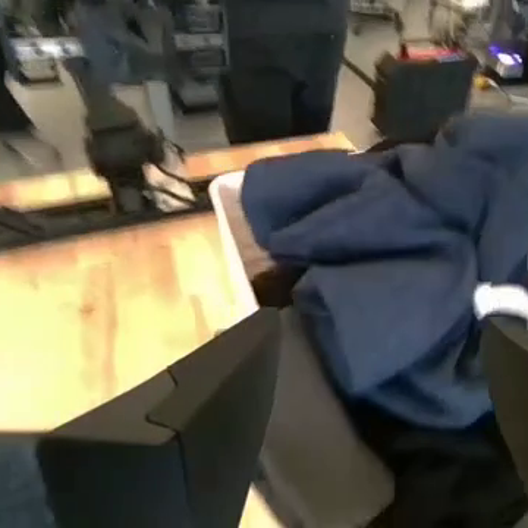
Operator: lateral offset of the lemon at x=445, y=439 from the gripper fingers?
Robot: lemon not visible
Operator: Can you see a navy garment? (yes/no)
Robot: yes
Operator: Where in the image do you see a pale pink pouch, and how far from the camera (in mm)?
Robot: no pale pink pouch visible
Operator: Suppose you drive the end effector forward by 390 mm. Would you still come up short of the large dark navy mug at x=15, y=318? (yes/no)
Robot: can't see any large dark navy mug
